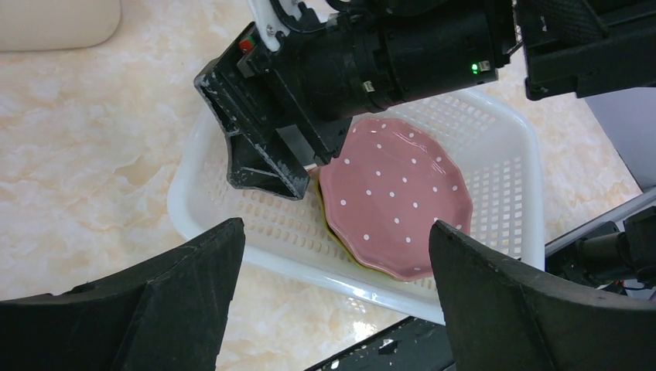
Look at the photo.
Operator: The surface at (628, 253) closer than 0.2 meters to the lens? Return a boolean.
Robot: false
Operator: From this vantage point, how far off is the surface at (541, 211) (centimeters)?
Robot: 35.7 centimeters from the camera.
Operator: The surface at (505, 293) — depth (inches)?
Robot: The surface at (505, 293) sits about 3.2 inches away.
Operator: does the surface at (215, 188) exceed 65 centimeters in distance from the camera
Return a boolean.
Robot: false
